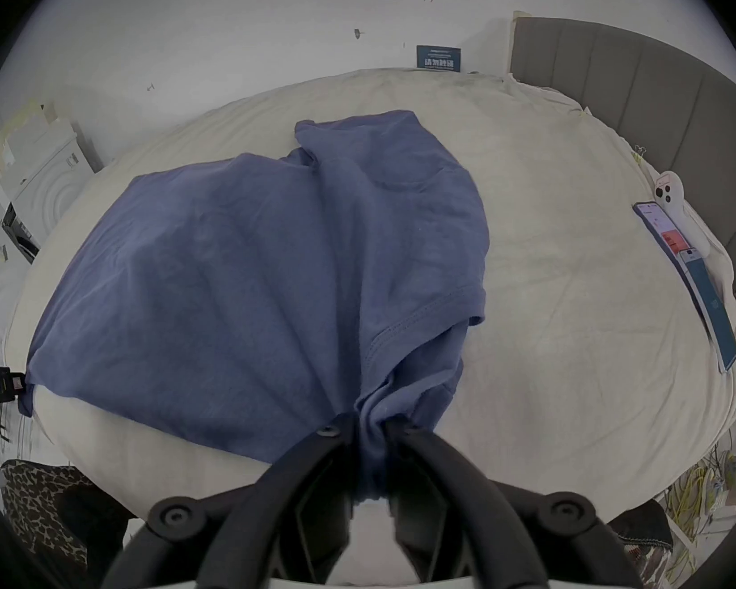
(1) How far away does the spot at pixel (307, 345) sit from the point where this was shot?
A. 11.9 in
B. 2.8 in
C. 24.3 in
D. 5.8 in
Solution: D. 5.8 in
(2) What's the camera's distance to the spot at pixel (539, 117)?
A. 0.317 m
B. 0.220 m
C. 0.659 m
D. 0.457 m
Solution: A. 0.317 m
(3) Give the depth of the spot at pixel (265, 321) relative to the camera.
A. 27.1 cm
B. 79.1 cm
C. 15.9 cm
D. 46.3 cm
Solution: C. 15.9 cm
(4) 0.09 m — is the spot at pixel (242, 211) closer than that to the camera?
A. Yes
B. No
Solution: B. No
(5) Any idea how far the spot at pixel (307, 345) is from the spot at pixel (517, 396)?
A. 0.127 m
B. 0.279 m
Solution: A. 0.127 m
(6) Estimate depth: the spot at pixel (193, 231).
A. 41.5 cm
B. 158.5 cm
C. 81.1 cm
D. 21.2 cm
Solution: D. 21.2 cm
